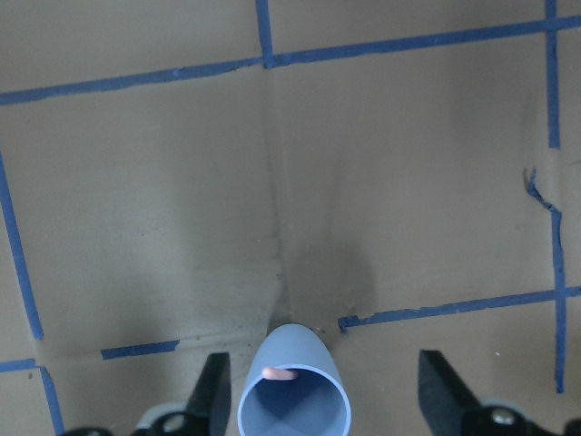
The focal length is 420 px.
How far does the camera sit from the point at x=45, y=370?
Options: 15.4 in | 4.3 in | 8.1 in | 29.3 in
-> 15.4 in
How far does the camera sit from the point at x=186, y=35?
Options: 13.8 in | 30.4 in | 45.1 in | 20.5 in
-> 13.8 in
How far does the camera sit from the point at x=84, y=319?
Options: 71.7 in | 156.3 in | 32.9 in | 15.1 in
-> 15.1 in
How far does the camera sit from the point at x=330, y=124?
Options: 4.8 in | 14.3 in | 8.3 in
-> 14.3 in
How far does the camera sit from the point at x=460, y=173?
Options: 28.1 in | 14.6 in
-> 14.6 in
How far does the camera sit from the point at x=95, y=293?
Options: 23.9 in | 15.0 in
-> 15.0 in
